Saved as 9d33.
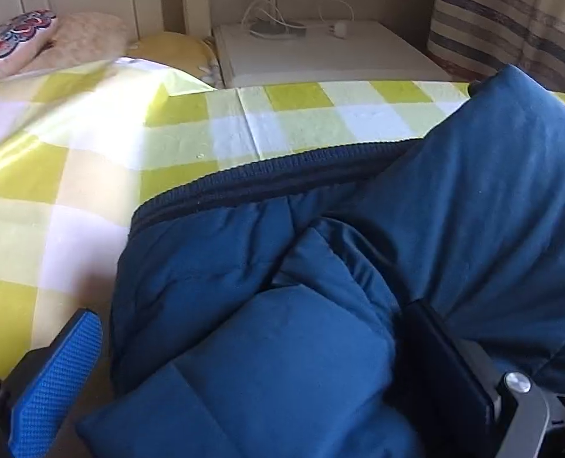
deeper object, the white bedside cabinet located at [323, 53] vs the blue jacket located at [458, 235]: the white bedside cabinet
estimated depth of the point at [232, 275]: 10 centimeters
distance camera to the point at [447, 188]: 12 centimeters
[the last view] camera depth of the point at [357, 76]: 67 centimeters
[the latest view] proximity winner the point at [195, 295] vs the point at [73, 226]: the point at [195, 295]
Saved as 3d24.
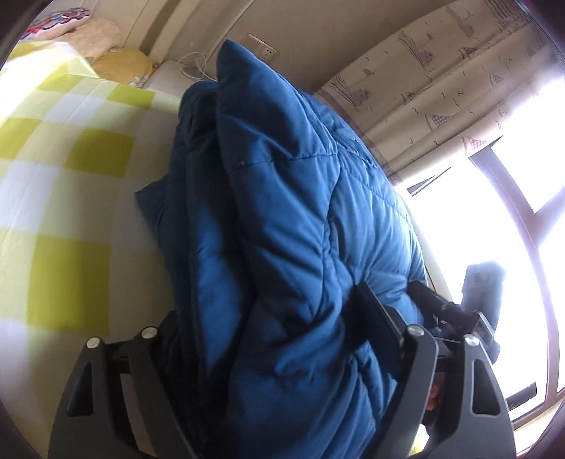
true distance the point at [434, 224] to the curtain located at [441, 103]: 64 centimeters
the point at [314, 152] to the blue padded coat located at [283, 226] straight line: 4 centimeters
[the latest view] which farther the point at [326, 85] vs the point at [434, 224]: the point at [434, 224]
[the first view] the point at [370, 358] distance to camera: 10 centimeters
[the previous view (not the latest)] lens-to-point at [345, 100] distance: 32 centimeters
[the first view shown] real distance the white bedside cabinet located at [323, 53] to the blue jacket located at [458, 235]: 74 centimeters
